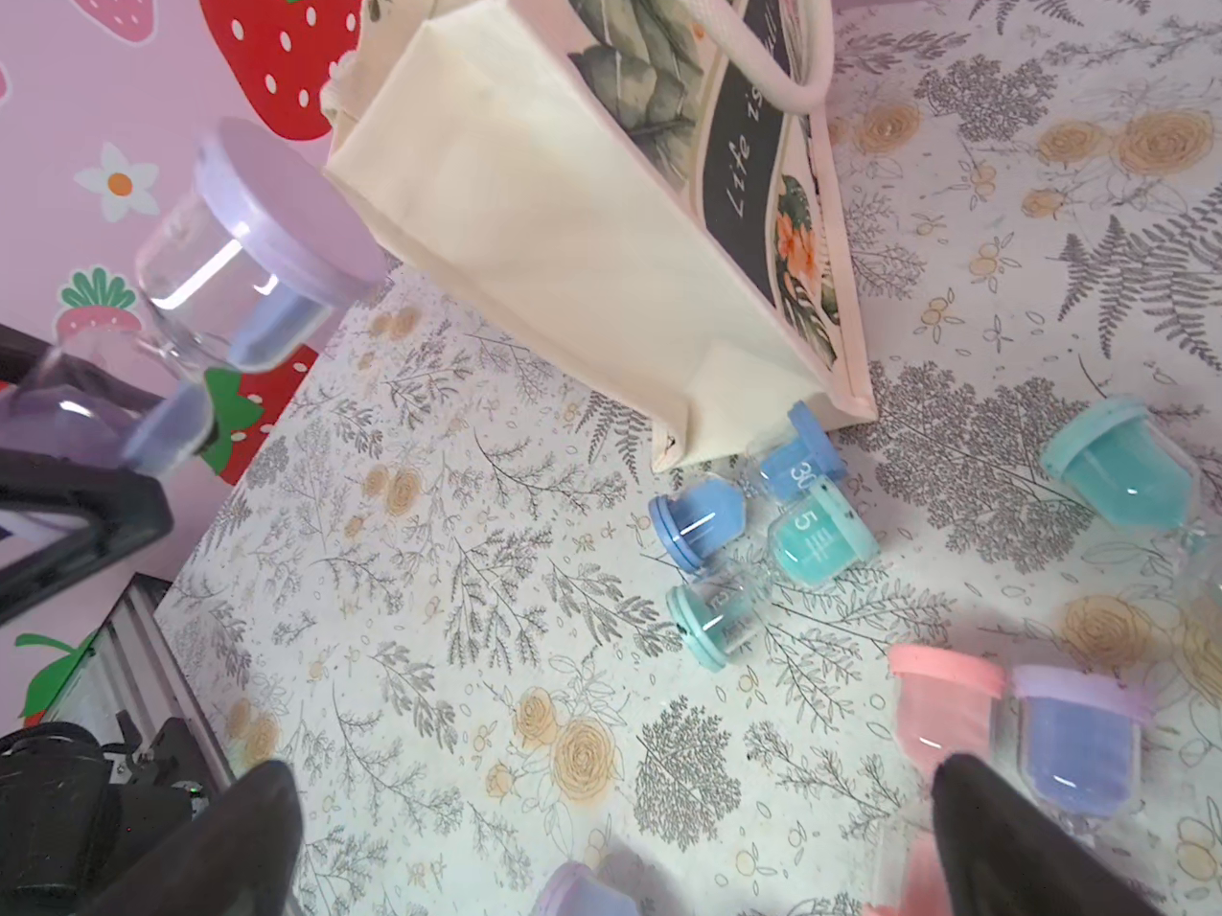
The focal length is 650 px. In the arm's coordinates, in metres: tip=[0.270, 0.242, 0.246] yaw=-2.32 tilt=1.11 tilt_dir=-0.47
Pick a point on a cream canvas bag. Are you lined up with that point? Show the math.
Cream canvas bag: at (548, 199)
Going straight down, the gripper lands at: (886, 856)
Gap right in the picture ≈ -0.055 m
Gap up in the picture ≈ 0.206 m
Picture right, in the arm's axes = (cos(yaw), sin(yaw)) = (cos(-2.32), sin(-2.32)) = (-0.681, -0.732)
Picture up, in the arm's axes = (-sin(yaw), cos(yaw)) = (0.732, -0.681)
Move = gap right × picture right + gap up × picture up = -0.055 × (-0.681, -0.732) + 0.206 × (0.732, -0.681) = (0.188, -0.100) m
Target = tip + move = (0.270, 0.242) + (0.188, -0.100) = (0.458, 0.142) m
Distance to move = √(0.188² + (-0.100)²) = 0.213 m
Lined up (within 0.02 m)? 0.213 ≥ 0.02, so no
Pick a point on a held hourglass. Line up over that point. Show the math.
Held hourglass: at (240, 269)
Going straight down, the gripper lands at: (886, 856)
Gap right in the picture ≈ -0.057 m
Gap up in the picture ≈ 0.085 m
Picture right, in the arm's axes = (cos(yaw), sin(yaw)) = (cos(-2.32), sin(-2.32)) = (-0.681, -0.732)
Picture up, in the arm's axes = (-sin(yaw), cos(yaw)) = (0.732, -0.681)
Move = gap right × picture right + gap up × picture up = -0.057 × (-0.681, -0.732) + 0.085 × (0.732, -0.681) = (0.101, -0.016) m
Target = tip + move = (0.270, 0.242) + (0.101, -0.016) = (0.371, 0.226) m
Distance to move = √(0.101² + (-0.016)²) = 0.102 m
Lined up already (within 0.02 m)? 0.102 ≥ 0.02, so no
